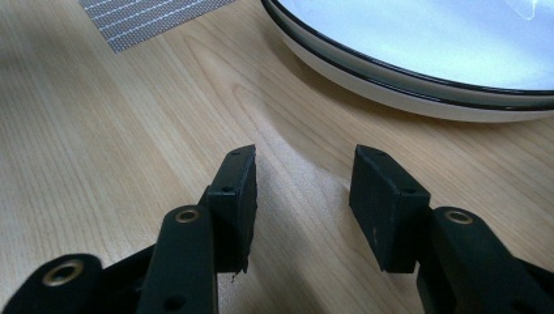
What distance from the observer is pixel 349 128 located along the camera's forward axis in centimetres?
12.7

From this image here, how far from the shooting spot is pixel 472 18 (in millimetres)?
151

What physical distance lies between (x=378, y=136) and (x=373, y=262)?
0.176 feet

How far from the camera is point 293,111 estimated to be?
13.2cm

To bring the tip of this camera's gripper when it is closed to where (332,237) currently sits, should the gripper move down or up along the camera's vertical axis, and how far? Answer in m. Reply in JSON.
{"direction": "down", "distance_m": 0.023}

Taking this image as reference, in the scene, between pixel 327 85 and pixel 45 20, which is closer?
pixel 327 85

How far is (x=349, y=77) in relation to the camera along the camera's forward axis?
4.04 inches

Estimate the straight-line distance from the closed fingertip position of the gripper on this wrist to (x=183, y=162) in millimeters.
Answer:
48

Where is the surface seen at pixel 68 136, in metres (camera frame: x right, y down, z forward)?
(-0.094, -0.009, 0.127)

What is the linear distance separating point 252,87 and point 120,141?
65 millimetres

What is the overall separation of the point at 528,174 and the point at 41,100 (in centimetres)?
22.2

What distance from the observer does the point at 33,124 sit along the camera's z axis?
0.427ft

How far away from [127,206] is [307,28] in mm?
95

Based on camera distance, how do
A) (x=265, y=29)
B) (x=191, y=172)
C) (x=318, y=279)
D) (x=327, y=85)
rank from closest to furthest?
(x=318, y=279)
(x=191, y=172)
(x=327, y=85)
(x=265, y=29)

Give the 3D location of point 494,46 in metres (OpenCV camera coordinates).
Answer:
(0.107, -0.054, 0.138)

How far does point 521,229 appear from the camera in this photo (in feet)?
0.339

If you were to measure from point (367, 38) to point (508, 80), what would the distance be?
2.53 inches

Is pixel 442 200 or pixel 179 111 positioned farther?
pixel 179 111

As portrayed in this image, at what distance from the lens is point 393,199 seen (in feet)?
0.224

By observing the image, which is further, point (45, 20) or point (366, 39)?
point (45, 20)

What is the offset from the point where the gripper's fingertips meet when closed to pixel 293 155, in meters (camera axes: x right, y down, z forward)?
(-0.002, -0.007, 0.008)

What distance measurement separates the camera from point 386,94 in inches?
3.96

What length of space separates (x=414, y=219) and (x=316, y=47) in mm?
68

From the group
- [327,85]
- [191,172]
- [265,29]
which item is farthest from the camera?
[265,29]

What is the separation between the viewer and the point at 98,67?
149mm

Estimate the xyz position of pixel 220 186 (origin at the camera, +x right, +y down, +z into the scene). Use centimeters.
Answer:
(-1.4, 0.8, 7.2)

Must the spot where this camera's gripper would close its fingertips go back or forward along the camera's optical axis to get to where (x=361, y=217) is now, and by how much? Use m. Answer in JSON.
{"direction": "back", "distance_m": 0.018}
